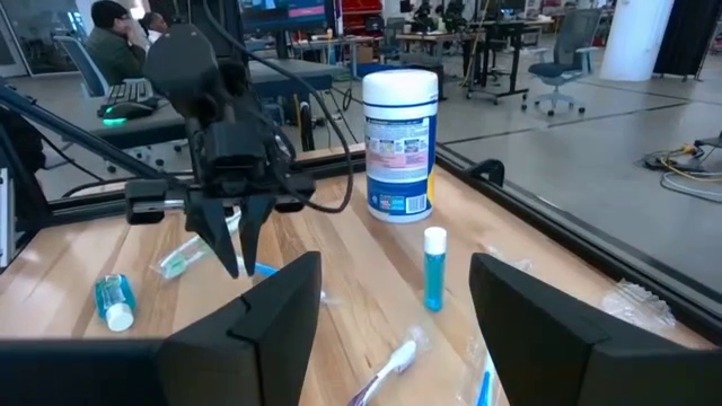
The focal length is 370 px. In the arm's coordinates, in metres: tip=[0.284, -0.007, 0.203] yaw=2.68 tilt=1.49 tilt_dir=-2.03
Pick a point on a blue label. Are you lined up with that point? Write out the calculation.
Blue label: at (399, 142)
Going straight down, the gripper lands: below the image
Offset right in the image ~ 0.038 m
Offset up in the image ~ 0.403 m
Image right, in the arm's axes = (cos(yaw), sin(yaw)) = (cos(2.68), sin(2.68)) = (-0.895, 0.445)
Image up, in the arm's axes = (-sin(yaw), cos(yaw)) = (-0.445, -0.895)
Move = offset right * image right + offset up * image up = 0.038 * (-0.895, 0.445) + 0.403 * (-0.445, -0.895) = (-0.213, -0.344) m
Goal = tip + move = (0.284, -0.007) + (-0.213, -0.344) = (0.071, -0.351) m
Distance to move = sqrt((-0.213)**2 + (-0.344)**2) = 0.405 m
Lined up (within 0.02 m)? 0.405 >= 0.02, so no
